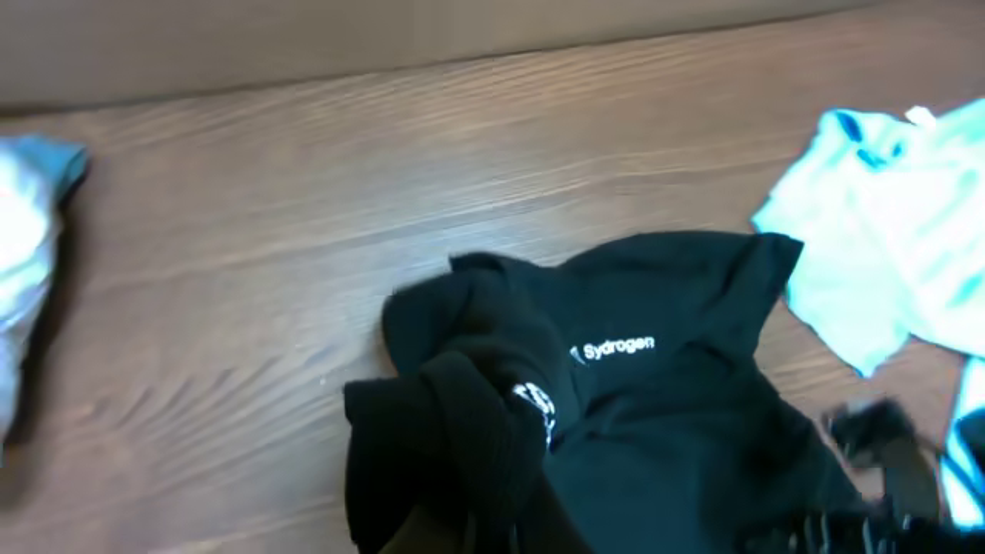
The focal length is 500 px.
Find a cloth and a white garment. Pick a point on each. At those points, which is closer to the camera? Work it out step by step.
Cloth: at (682, 459), depth ≈ 44.7 cm
White garment: at (878, 199), depth ≈ 56.1 cm
Depths: 44.7 < 56.1
Closer: cloth
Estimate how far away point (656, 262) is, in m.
0.481
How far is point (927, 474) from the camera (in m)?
0.320
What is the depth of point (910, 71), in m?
0.621
